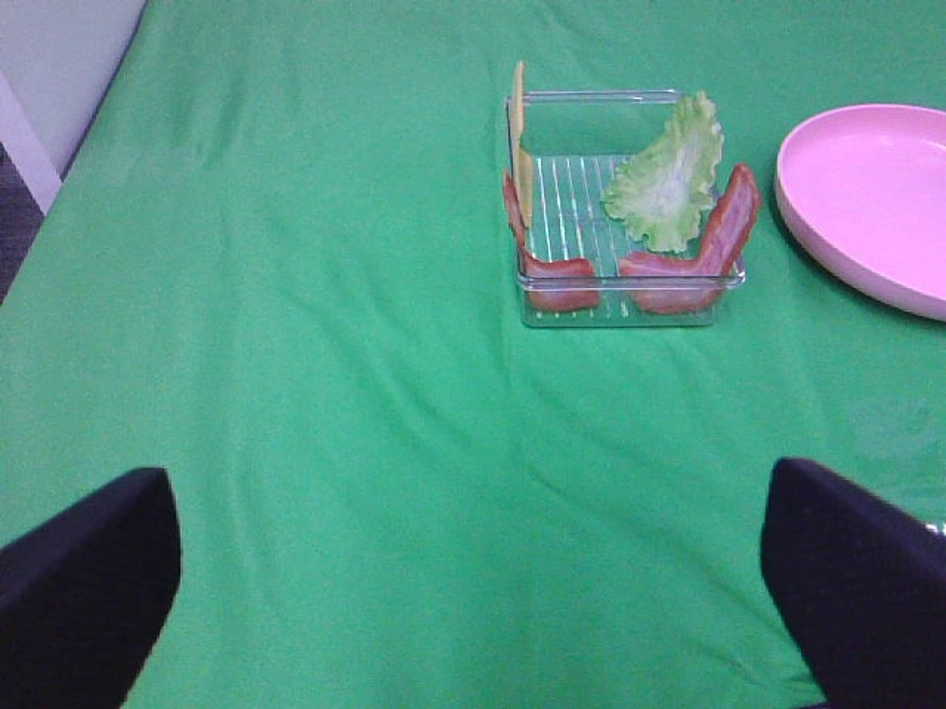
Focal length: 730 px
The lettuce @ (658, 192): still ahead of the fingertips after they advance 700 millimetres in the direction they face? no
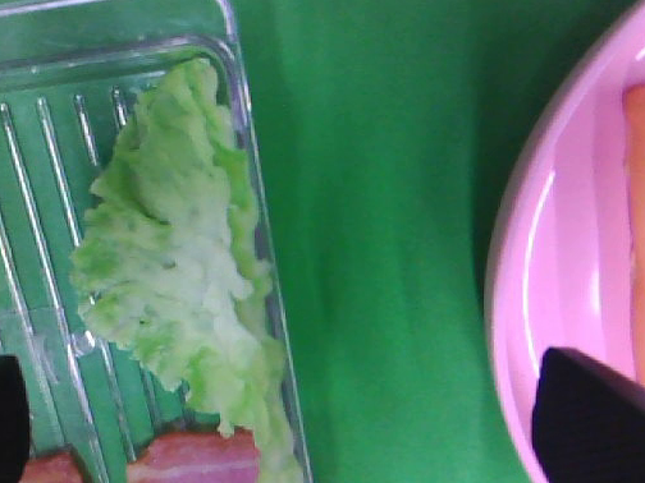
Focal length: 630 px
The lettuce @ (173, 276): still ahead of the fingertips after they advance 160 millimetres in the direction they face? no
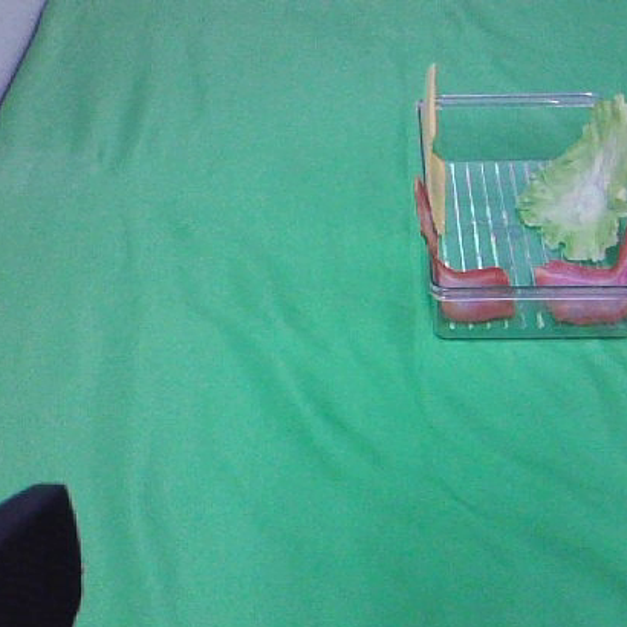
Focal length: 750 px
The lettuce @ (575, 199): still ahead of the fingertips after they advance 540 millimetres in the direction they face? no
